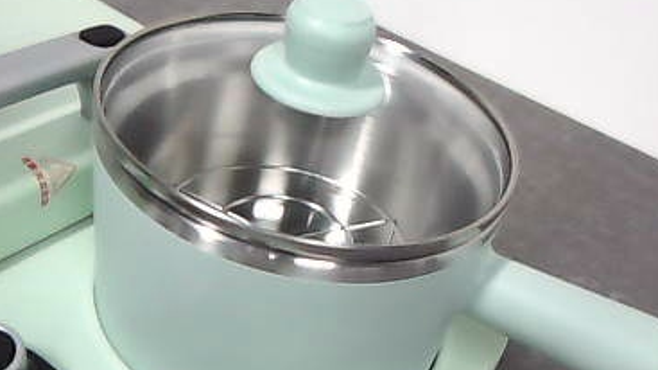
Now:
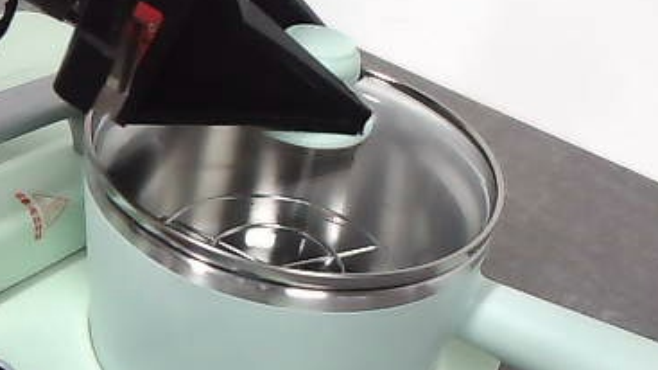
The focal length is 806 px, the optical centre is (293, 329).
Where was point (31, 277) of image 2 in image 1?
[36, 243]
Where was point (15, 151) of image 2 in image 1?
[22, 115]
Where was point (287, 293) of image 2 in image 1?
[297, 263]
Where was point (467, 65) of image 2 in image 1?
[479, 40]
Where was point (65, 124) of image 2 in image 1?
[74, 89]
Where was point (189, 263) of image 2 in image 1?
[198, 230]
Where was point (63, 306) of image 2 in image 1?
[69, 273]
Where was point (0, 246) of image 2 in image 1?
[6, 211]
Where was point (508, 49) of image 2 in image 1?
[522, 25]
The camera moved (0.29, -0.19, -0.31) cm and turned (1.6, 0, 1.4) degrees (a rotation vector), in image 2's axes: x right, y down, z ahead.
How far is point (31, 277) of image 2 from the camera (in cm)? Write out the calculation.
Match in image 1: (36, 243)
Lens distortion: small
Corrected for the turn = (36, 243) rotated by (-1.6, 0, -1.4) degrees = (35, 272)
Parallax in y = 272 - 277 = -5 px, too small to triangulate
Depth by eye ~ 35.8 cm
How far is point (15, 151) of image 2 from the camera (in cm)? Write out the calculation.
Match in image 1: (22, 115)
Lens distortion: small
Corrected for the turn = (22, 115) rotated by (-1.6, 0, -1.4) degrees = (19, 146)
Parallax in y = 146 - 151 = -5 px, too small to triangulate
Depth by eye ~ 35.4 cm
